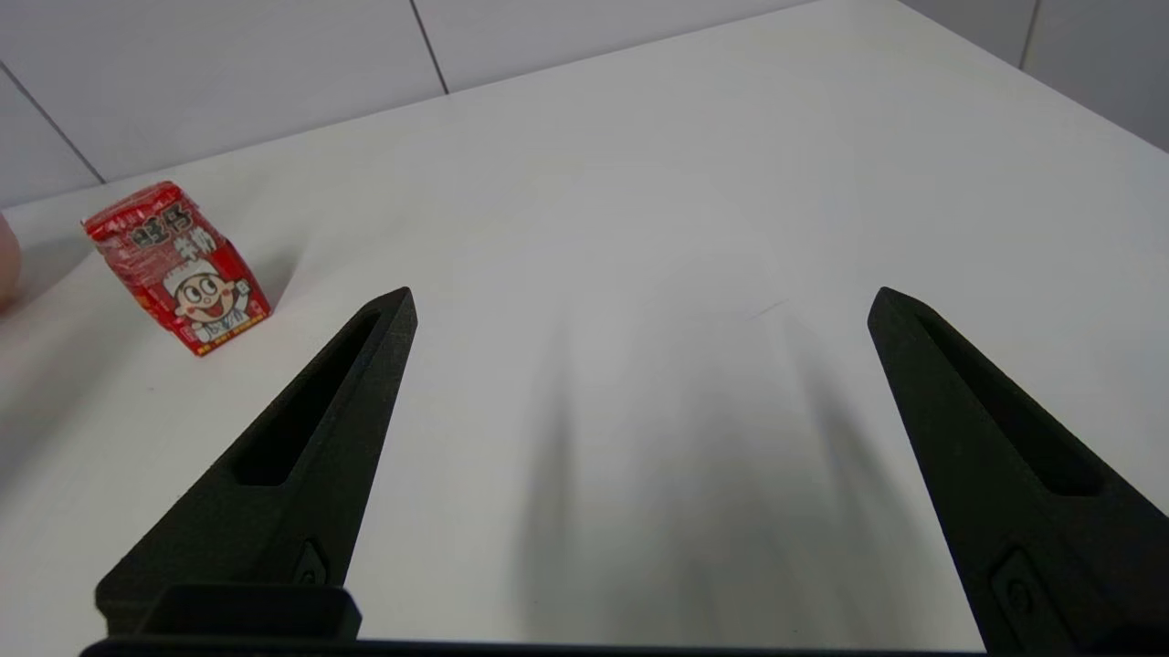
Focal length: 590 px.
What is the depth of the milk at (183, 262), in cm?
28.4
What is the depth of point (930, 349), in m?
0.109
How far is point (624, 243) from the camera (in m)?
0.320
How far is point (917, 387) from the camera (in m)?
0.113
